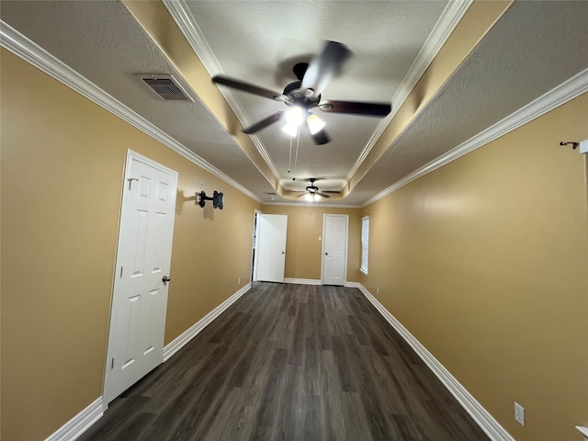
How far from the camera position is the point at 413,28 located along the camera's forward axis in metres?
1.32

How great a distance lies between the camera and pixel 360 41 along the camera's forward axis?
1431 mm

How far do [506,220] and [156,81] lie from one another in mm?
2605

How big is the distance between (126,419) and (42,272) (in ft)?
4.21

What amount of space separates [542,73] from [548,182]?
2.06 feet

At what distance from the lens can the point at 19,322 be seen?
1.21 meters

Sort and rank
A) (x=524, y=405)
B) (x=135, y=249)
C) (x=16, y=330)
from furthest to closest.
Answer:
(x=135, y=249), (x=524, y=405), (x=16, y=330)

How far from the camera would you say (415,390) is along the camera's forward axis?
2154mm

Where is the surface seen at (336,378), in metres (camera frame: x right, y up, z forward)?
(0.44, -1.62, 2.29)

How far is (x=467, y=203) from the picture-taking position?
2076mm

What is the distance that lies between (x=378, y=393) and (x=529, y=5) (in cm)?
273

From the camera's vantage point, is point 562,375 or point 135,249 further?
point 135,249

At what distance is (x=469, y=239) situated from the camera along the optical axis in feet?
6.68

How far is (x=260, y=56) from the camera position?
1585 mm

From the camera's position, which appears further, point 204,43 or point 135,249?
point 135,249

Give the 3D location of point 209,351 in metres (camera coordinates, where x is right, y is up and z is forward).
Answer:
(-1.01, -1.58, 2.70)

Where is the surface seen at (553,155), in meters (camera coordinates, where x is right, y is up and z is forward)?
(1.57, 0.39, 1.35)

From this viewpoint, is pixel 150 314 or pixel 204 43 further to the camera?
pixel 150 314

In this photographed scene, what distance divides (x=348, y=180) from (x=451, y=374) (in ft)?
11.5

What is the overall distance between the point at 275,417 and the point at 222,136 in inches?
98.7

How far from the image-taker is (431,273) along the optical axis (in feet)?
8.70

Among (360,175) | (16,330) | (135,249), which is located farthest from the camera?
(360,175)

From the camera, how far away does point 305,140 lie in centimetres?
292
